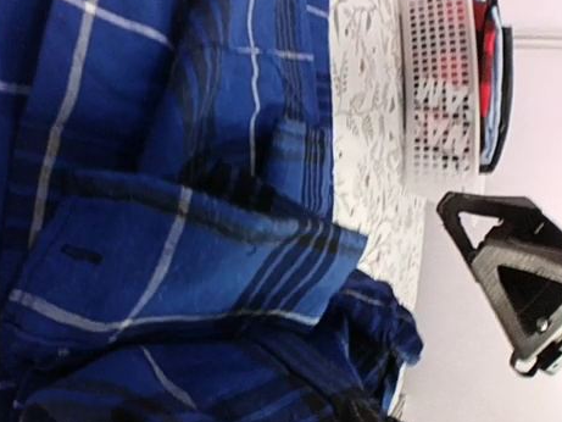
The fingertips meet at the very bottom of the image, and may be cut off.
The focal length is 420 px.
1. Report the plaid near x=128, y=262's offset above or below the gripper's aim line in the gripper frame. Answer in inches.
Up: 1.0 inches.
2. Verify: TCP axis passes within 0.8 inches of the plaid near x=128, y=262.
Nope.
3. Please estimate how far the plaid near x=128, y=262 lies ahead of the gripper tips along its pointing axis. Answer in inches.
1.4 inches.
